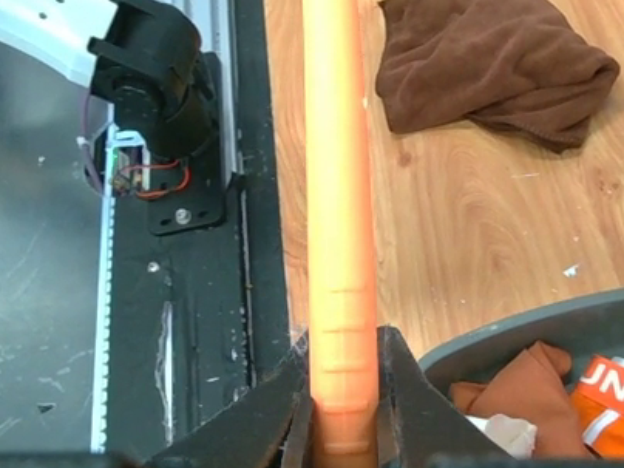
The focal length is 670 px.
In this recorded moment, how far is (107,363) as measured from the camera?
0.564 meters

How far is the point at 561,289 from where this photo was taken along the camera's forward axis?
1.618 feet

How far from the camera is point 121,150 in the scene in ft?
2.189

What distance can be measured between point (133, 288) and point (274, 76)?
24.6cm

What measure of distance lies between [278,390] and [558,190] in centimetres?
47.9

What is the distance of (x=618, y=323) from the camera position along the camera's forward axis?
0.433 meters

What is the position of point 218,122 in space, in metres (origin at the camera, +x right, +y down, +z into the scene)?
(-0.085, -0.104, 0.641)

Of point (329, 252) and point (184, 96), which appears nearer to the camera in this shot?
point (329, 252)

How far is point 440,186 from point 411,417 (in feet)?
1.597

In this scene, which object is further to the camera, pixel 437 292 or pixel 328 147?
pixel 437 292

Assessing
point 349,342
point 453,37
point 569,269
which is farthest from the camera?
point 453,37

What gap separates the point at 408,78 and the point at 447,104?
41 millimetres

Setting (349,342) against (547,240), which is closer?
(349,342)

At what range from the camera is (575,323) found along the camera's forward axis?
0.430m

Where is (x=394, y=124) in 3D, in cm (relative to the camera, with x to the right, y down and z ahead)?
(7.5, -9.7, 58.9)

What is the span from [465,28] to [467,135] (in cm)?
9.2

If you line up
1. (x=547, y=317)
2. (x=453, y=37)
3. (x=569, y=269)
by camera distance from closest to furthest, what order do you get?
(x=547, y=317), (x=569, y=269), (x=453, y=37)

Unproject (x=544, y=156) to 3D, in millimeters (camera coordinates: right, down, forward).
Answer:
(198, -66, 549)

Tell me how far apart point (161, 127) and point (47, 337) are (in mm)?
205

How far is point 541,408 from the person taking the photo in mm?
410

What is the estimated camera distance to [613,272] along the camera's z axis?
48.8 centimetres

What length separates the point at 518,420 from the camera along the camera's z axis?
0.387m

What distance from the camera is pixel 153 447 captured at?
0.519 metres
